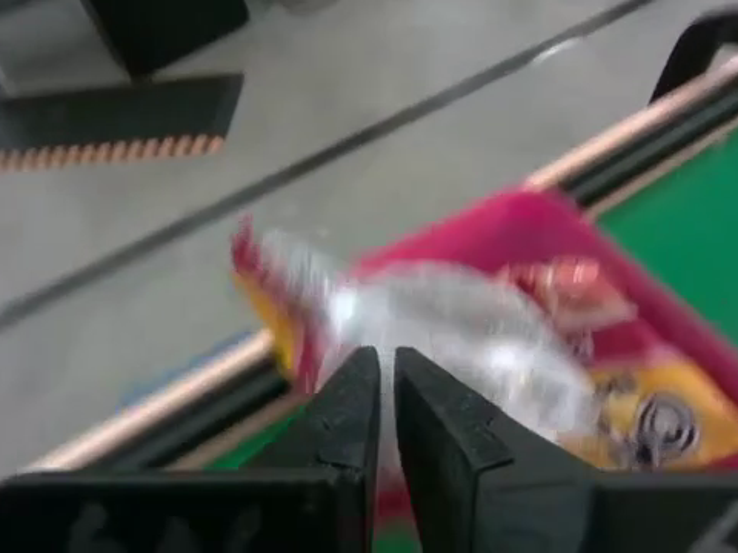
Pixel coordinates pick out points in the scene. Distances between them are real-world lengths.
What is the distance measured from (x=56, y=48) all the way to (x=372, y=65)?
1575 millimetres

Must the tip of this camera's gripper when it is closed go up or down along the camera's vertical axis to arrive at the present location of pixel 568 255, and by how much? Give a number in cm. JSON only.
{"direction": "up", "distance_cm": 2.9}

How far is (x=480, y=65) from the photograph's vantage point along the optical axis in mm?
1864

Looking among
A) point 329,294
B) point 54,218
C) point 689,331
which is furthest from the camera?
point 54,218

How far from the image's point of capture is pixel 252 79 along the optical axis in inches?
77.70

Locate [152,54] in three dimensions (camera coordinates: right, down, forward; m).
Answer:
(-0.916, -0.941, 2.054)

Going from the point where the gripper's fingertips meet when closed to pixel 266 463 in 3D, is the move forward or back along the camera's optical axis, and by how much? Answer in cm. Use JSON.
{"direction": "back", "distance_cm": 5.1}

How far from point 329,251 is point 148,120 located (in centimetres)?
101.5

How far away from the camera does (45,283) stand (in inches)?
56.50

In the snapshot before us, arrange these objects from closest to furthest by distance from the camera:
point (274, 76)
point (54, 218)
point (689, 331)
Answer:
point (689, 331), point (54, 218), point (274, 76)

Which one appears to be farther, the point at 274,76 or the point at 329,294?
the point at 274,76

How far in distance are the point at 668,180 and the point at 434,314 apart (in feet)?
0.82

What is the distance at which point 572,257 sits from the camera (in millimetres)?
213

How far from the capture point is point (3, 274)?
1472mm

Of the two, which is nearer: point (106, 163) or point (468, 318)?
point (468, 318)

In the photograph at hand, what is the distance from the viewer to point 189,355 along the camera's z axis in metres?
1.24

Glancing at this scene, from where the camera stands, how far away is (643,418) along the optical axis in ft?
0.58

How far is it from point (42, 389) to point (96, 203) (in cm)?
67.5

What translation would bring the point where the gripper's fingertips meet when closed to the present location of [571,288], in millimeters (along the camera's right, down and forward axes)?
(76, -15, 91)

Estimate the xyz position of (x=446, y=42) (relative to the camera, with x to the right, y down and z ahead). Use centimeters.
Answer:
(30.2, -92.2, 197.9)

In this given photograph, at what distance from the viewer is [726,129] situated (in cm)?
33.0

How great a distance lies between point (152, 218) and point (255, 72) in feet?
2.68

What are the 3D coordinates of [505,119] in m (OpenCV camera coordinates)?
(0.445, -0.519, 1.669)

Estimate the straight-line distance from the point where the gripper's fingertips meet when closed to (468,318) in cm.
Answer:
4.2

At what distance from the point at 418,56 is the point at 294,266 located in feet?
6.57

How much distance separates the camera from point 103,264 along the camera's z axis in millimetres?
1460
